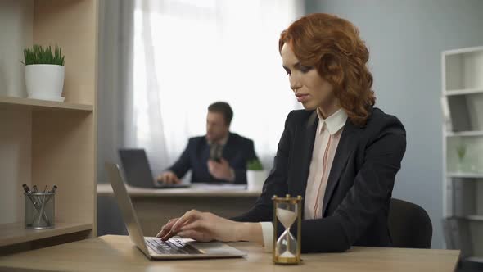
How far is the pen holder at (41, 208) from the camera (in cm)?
182.6
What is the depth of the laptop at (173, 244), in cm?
154.5
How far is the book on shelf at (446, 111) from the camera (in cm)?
581.6
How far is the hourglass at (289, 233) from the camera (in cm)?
138.0
